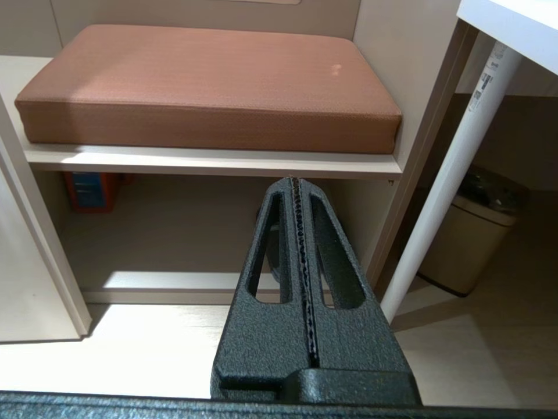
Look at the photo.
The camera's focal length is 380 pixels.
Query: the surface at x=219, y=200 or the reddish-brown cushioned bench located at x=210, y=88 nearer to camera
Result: The closer one is the reddish-brown cushioned bench located at x=210, y=88.
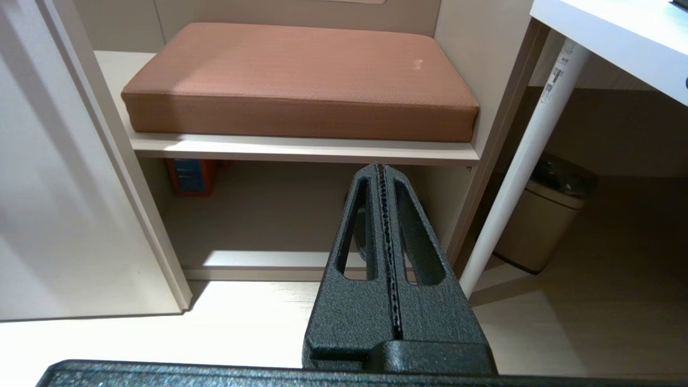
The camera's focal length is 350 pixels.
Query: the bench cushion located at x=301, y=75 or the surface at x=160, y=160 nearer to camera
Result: The closer one is the bench cushion located at x=301, y=75.
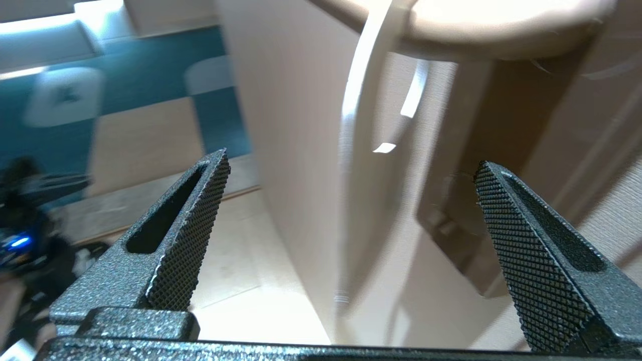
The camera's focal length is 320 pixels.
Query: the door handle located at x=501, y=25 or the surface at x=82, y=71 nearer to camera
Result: The closer one is the door handle located at x=501, y=25.
